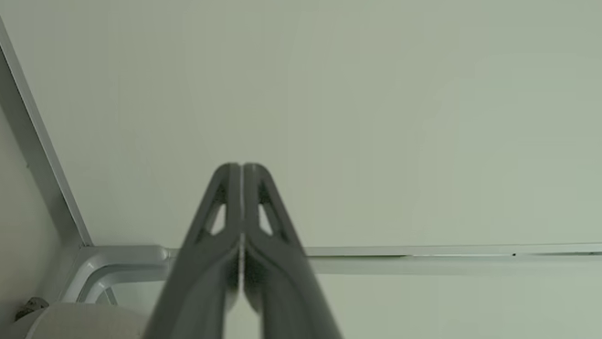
Depth of the spot at pixel (62, 229) from the viewer?
Options: 22.0 cm | 46.2 cm | 97.2 cm | 204.7 cm
97.2 cm
From where this photo was taken, how far away is the spot at pixel (289, 128)?
Options: 80.9 cm | 154.6 cm | 42.3 cm | 22.1 cm
80.9 cm
What's the camera's distance to the spot at pixel (135, 150)?
Options: 81.0 cm | 41.0 cm | 160.1 cm
81.0 cm
Judging by depth only, is the spot at pixel (396, 280) nearer to the viewer than the spot at pixel (191, 22)?
Options: No | Yes
No
What's the as-the-crow-flies distance from the spot at pixel (43, 195) to the spot at pixel (289, 128)?
Options: 56.4 cm | 37.3 cm
56.4 cm
Can you measure the spot at pixel (191, 22) to the spot at pixel (429, 276)?
Options: 148.8 cm | 304.1 cm | 35.7 cm | 72.9 cm
72.9 cm
How far is the spot at pixel (62, 229) away from the spot at pixel (396, 280)?
Options: 152.9 cm | 77.7 cm | 300.8 cm
77.7 cm
